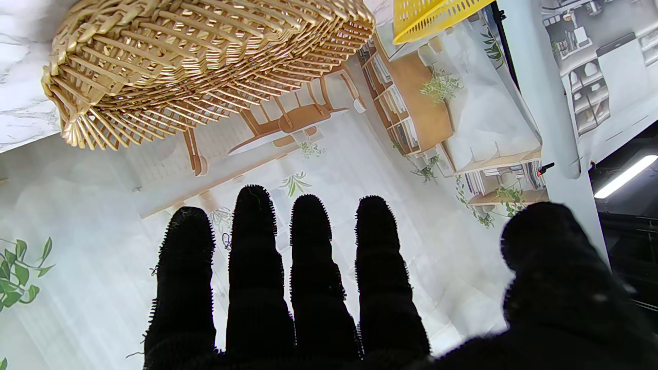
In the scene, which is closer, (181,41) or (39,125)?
(181,41)

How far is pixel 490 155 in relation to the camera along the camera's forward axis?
1128mm

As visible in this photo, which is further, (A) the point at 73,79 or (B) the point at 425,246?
(B) the point at 425,246

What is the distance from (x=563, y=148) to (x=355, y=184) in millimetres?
1387

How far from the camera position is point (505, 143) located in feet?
3.742

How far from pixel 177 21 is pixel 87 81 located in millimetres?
69

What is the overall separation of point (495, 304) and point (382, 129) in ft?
2.503

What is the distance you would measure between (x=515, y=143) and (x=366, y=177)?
2.448 feet

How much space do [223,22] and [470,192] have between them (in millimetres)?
1152

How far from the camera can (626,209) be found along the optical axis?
8.791ft

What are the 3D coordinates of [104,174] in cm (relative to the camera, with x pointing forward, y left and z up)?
(58.8, 45.9, 2.8)

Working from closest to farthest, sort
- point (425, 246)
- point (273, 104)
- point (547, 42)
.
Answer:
point (273, 104) → point (425, 246) → point (547, 42)

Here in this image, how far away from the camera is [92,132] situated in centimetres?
26.2

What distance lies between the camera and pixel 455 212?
3.429 feet

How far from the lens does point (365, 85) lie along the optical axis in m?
0.980

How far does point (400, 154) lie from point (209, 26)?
0.884m

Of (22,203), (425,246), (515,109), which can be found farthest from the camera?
(515,109)

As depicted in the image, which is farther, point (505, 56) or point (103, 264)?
point (505, 56)

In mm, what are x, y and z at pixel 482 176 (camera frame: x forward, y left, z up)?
(1156, -662, 48)

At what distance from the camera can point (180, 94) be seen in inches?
13.78

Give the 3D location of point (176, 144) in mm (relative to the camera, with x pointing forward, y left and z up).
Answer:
(653, 339, 103)

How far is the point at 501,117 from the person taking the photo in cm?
113.3

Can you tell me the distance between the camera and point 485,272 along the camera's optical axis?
1043mm
